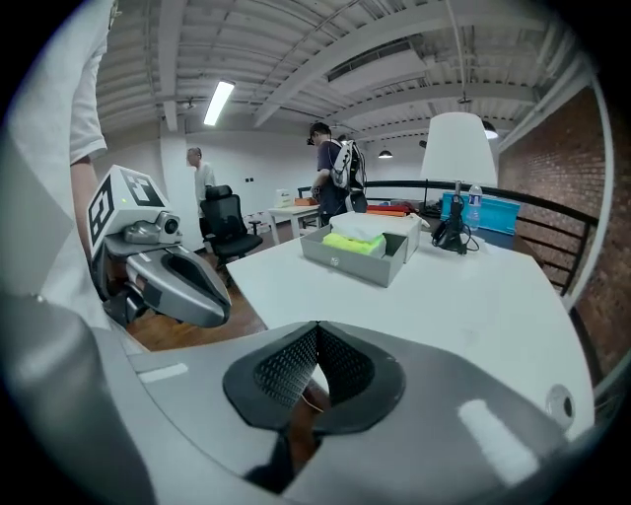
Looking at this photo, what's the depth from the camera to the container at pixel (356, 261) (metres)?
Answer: about 0.290 metres
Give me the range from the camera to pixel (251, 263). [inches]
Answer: about 15.8 inches
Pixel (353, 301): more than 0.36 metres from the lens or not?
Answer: no
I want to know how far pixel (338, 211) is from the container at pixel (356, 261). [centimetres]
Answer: about 105.8 centimetres
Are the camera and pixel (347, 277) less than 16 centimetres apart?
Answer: no
